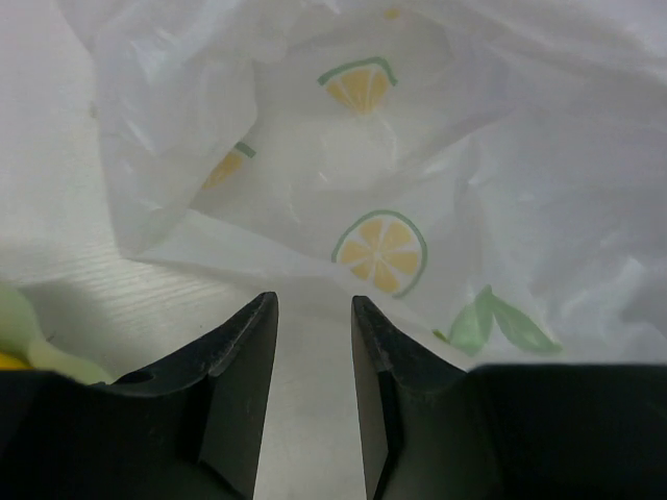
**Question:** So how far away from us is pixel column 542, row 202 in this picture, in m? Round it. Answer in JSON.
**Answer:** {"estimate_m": 0.38}

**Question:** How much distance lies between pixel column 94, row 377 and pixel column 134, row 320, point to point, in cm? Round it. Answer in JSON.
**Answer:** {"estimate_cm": 5}

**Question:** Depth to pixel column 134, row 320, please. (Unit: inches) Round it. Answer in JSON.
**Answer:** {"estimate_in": 12}

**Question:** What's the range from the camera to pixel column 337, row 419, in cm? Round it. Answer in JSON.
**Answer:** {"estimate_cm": 33}

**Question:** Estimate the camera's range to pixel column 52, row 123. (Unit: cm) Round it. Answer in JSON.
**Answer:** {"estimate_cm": 30}

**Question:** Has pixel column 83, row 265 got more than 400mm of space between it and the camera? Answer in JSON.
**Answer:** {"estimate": false}

